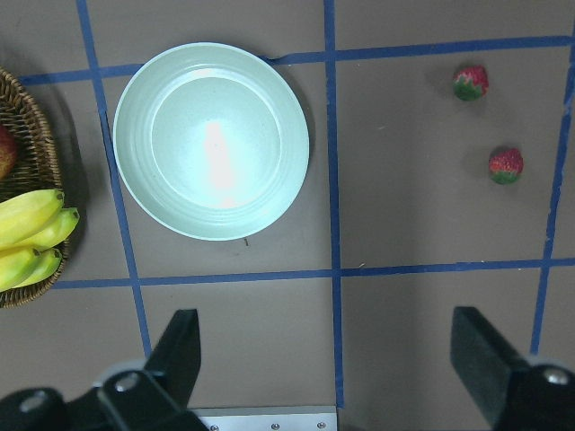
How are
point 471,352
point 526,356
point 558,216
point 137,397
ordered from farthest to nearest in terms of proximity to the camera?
point 526,356
point 558,216
point 471,352
point 137,397

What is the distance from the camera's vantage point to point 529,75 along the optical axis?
416 mm

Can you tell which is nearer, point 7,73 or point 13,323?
point 7,73

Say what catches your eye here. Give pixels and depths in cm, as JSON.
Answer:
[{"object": "plate", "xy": [211, 139], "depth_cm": 43.7}]

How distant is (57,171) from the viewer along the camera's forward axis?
16.64 inches

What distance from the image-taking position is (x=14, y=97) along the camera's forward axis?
419mm

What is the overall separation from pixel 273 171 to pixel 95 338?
0.312m

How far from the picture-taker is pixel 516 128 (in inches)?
17.01

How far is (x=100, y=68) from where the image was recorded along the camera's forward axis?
423 mm

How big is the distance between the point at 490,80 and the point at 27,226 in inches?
18.10

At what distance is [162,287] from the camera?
19.64 inches

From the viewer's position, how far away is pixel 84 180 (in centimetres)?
46.0

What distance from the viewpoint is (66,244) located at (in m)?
0.447

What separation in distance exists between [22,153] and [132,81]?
153 millimetres

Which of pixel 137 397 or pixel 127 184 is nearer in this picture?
pixel 137 397

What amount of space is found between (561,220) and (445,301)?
154mm

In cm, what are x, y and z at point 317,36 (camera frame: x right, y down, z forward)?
(2.2, -17.3, 40.9)

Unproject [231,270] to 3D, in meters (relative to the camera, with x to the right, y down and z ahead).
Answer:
(-0.074, 0.066, 0.490)
